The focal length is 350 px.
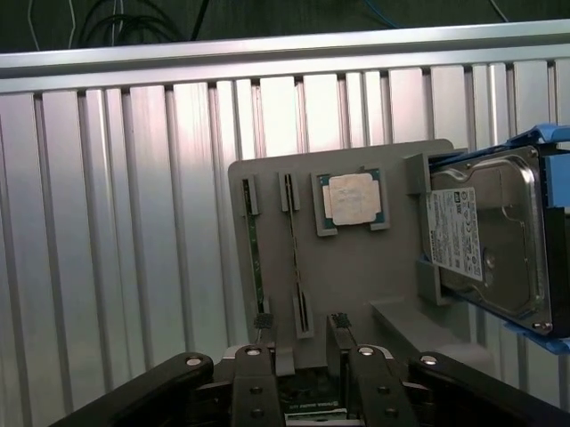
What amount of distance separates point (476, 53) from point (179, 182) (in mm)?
301

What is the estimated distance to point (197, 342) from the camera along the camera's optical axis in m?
0.326

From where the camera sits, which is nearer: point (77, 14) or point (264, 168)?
point (264, 168)

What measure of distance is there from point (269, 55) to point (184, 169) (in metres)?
0.130

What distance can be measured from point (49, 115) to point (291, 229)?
244 millimetres

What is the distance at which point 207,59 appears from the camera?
317mm

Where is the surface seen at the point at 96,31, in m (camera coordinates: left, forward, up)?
(0.606, 1.121, 0.604)

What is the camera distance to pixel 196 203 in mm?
322

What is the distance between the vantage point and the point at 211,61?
1.043 feet

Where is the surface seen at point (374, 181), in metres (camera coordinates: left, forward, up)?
(-0.078, 0.304, 0.031)

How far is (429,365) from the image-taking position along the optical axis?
0.098m

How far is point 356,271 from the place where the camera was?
1.040 ft

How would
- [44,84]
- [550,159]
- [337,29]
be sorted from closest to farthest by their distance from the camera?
1. [550,159]
2. [44,84]
3. [337,29]

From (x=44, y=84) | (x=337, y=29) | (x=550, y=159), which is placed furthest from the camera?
(x=337, y=29)

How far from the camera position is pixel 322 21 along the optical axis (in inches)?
43.17

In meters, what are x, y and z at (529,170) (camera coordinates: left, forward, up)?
(-0.126, 0.178, 0.024)

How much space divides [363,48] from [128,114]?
0.738ft

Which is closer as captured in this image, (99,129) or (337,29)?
(99,129)

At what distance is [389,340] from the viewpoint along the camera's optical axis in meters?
0.319

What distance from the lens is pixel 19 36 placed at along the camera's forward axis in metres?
1.134

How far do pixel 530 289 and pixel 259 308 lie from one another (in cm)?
19.5

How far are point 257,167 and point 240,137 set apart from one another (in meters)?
0.033
